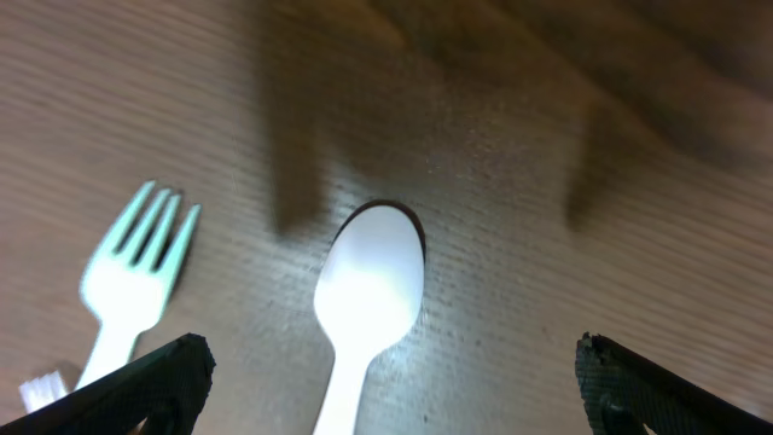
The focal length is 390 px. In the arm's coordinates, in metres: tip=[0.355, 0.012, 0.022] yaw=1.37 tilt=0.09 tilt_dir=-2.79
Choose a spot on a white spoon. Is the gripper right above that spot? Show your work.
White spoon: pixel (371, 277)
Going straight down, the gripper lands at: (391, 299)
Error right in the image: about -0.006 m
Error up in the image: about 0.007 m
Image right, in the arm's axes = (cos(yaw), sin(yaw)) = (cos(1.37), sin(1.37)) = (0.199, 0.980)
Image up, in the arm's axes = (-sin(yaw), cos(yaw)) = (-0.980, 0.199)
Move = error right * image right + error up * image up = -0.006 * (0.199, 0.980) + 0.007 * (-0.980, 0.199) = (-0.008, -0.004) m
New position = tip + move = (0.355, 0.012) + (-0.008, -0.004) = (0.347, 0.008) m
Length of the move = sqrt((-0.008)^2 + (-0.004)^2) = 0.009 m
Lined up (within 0.02 m)? 0.009 < 0.02, so yes
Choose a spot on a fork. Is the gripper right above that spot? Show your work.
Fork: pixel (133, 270)
Going straight down, the gripper lands at: (391, 299)
Error right in the image: about -0.080 m
Error up in the image: about 0.006 m
Image right, in the arm's axes = (cos(yaw), sin(yaw)) = (cos(1.37), sin(1.37)) = (0.199, 0.980)
Image up, in the arm's axes = (-sin(yaw), cos(yaw)) = (-0.980, 0.199)
Move = error right * image right + error up * image up = -0.080 * (0.199, 0.980) + 0.006 * (-0.980, 0.199) = (-0.022, -0.077) m
New position = tip + move = (0.355, 0.012) + (-0.022, -0.077) = (0.333, -0.065) m
Length of the move = sqrt((-0.022)^2 + (-0.077)^2) = 0.080 m
Lined up (within 0.02 m)? 0.080 >= 0.02, so no
